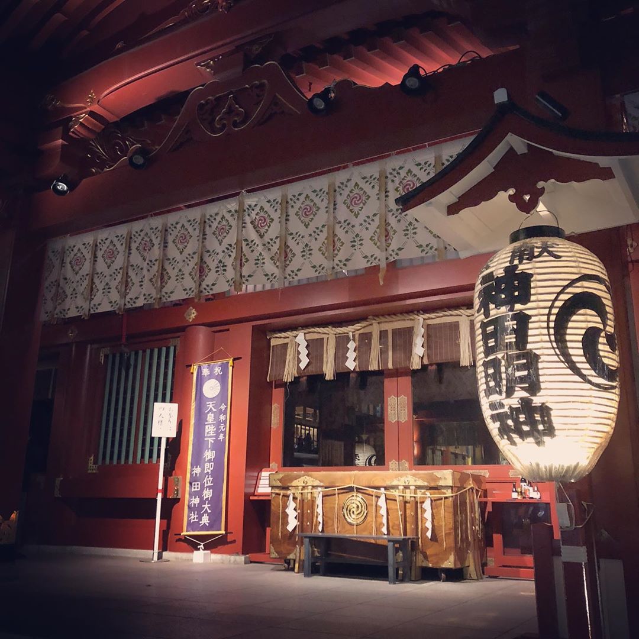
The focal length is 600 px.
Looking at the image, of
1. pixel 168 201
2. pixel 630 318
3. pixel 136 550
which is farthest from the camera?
pixel 136 550

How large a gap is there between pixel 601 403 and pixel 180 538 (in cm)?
625

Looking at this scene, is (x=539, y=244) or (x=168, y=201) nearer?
(x=539, y=244)

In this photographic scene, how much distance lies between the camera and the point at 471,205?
3.34 meters

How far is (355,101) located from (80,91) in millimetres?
2817

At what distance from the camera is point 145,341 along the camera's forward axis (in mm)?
8836

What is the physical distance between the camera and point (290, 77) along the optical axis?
16.4 feet

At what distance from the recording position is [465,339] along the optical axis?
6766 mm

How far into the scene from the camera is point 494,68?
412cm

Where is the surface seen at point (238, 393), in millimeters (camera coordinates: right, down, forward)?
(-1059, 959, 7848)

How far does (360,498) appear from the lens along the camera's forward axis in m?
6.08

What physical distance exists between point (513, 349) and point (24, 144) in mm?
5389

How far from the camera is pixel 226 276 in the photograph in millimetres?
5707

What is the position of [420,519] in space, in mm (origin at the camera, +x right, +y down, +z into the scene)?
(980, 1934, 5820)

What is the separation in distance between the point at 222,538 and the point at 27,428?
9.25 ft

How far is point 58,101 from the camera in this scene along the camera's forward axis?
5.86 meters

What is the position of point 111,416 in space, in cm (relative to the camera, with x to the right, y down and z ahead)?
(-305, 143, 884)

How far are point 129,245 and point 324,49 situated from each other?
2.84 meters

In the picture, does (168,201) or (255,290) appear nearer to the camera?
(168,201)

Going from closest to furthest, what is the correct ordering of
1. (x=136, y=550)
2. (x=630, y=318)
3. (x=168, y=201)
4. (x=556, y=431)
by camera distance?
(x=556, y=431)
(x=630, y=318)
(x=168, y=201)
(x=136, y=550)

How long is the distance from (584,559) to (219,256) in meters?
4.08

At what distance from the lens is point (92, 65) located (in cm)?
576

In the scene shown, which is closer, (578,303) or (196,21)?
(578,303)
